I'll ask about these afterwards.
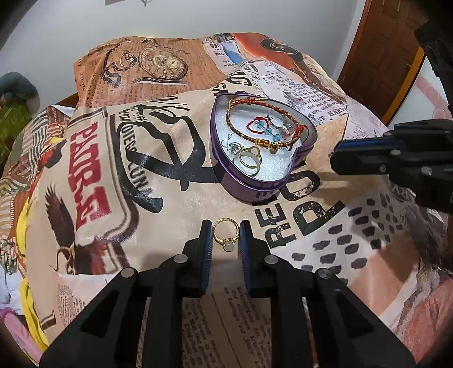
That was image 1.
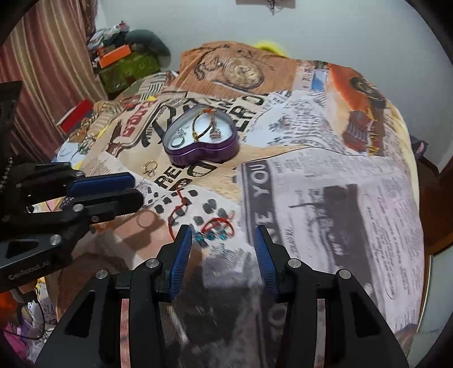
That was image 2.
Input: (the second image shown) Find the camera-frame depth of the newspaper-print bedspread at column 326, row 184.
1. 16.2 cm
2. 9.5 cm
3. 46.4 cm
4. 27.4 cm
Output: 1
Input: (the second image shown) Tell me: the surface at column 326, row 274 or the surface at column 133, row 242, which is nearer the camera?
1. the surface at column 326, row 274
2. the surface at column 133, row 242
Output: 1
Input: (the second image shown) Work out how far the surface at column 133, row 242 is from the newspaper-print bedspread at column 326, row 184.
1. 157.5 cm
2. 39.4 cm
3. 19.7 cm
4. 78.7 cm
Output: 3
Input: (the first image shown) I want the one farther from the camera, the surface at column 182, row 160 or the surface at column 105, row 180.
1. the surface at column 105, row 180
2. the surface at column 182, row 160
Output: 2
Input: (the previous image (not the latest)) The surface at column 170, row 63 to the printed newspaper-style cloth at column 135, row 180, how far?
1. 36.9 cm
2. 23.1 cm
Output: 1
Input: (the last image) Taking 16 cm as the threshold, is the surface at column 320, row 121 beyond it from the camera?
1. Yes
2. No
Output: 1
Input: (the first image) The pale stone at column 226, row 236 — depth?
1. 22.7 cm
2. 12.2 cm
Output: 2
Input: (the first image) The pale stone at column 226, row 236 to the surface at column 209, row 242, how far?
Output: 2.6 cm
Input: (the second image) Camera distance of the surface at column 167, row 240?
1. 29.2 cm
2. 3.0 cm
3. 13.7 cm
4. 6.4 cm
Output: 3
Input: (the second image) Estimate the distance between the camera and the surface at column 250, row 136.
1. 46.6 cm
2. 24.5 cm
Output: 2
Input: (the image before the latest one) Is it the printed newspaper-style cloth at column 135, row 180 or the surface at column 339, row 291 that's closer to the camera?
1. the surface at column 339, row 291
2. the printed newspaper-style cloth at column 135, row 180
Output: 1
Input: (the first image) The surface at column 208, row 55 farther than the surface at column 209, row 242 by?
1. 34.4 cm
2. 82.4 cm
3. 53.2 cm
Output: 1
